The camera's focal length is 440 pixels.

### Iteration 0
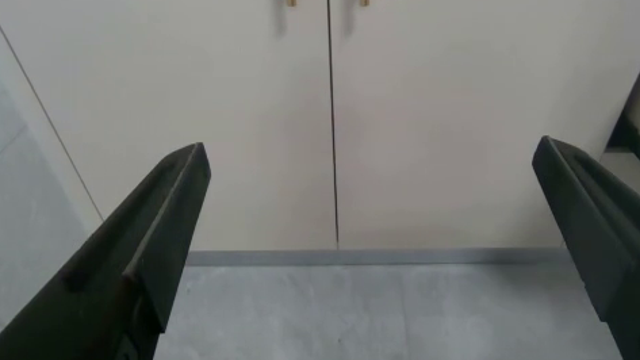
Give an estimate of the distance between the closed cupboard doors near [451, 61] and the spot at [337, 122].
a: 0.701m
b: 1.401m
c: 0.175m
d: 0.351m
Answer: c
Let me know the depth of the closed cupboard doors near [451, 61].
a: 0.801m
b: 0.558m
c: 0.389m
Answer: b
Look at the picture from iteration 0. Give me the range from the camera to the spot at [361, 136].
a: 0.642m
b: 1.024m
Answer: a
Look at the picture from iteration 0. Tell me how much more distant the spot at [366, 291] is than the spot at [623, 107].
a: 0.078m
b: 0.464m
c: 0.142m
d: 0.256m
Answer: d

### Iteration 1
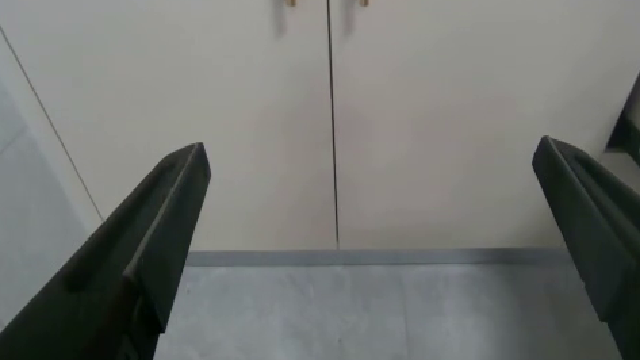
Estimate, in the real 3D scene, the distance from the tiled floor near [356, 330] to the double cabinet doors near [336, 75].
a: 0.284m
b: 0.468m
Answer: b
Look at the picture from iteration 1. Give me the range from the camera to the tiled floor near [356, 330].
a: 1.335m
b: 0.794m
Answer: b
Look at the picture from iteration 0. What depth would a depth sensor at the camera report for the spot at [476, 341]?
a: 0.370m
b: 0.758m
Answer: b
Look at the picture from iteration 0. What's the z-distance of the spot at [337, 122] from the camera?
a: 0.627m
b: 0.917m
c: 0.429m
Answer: a
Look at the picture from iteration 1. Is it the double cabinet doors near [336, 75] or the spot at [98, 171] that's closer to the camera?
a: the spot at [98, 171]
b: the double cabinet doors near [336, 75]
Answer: b
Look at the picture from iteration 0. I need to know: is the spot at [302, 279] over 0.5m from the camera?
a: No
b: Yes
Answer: b
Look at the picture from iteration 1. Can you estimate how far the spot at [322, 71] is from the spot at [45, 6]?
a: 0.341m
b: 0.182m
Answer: a
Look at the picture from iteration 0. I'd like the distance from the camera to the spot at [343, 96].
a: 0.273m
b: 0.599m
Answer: b
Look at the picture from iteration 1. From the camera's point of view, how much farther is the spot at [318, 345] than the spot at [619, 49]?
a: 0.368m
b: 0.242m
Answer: b
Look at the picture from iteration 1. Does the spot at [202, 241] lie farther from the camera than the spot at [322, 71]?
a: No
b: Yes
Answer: b
